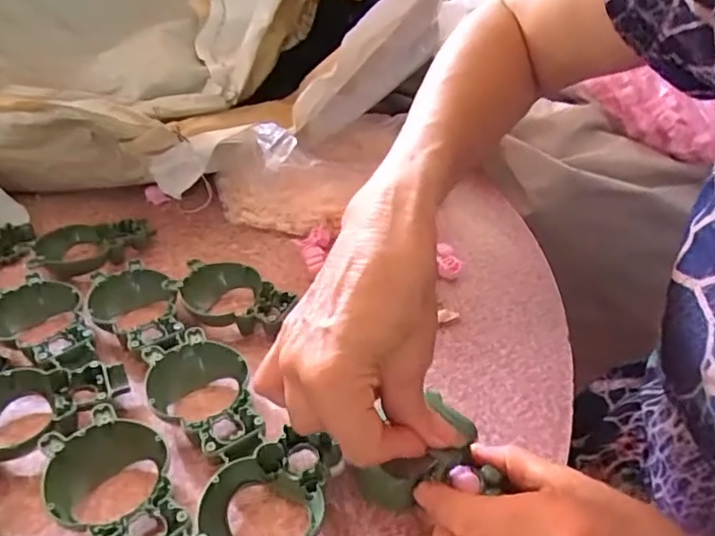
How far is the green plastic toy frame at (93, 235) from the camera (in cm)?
47.9
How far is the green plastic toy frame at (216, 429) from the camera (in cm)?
34.4
